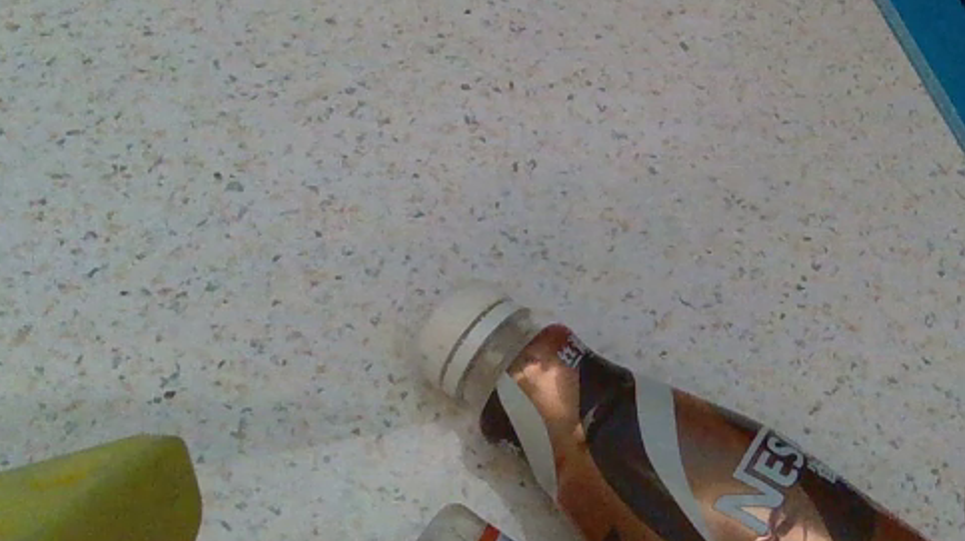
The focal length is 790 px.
the brown bottle at 724,498 position wrt fingertips (centimetres; positive means right and up and forward) = [3.4, -7.2, 6.0]
